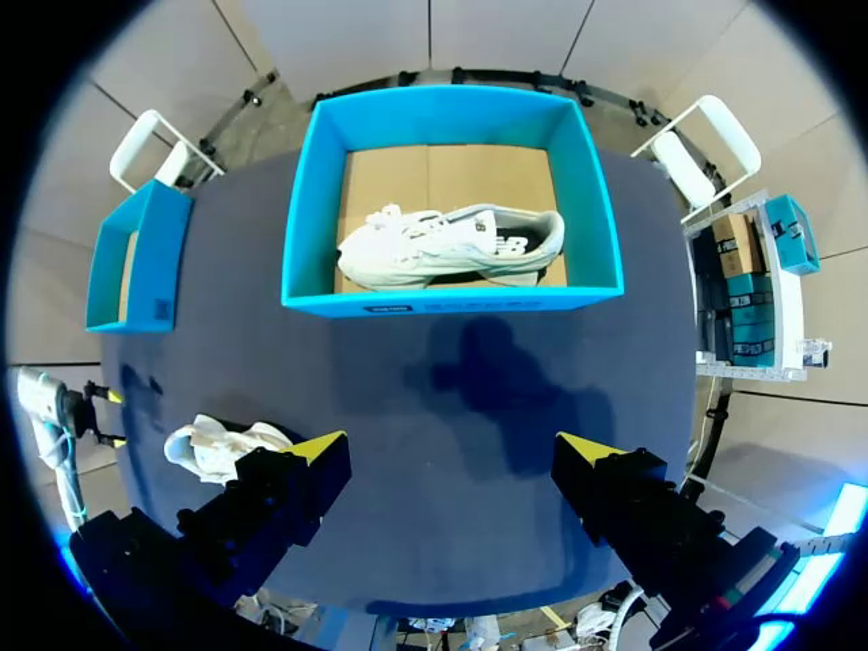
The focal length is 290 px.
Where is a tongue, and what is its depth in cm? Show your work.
Position in the image: (478, 229)
Opposite edges: (449, 232), (495, 232)
Size in the image = 495 - 449 = 46 px
True size ≈ 5.1 cm
Depth = focal length * true size / size in the image = 290 * 5.1 / 46 = 32.2 cm
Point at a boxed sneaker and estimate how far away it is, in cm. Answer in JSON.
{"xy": [423, 148], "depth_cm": 41.1}
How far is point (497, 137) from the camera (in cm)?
39.4
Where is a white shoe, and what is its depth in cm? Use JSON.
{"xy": [399, 251], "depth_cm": 31.9}
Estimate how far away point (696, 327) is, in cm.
42.5
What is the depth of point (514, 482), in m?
0.400
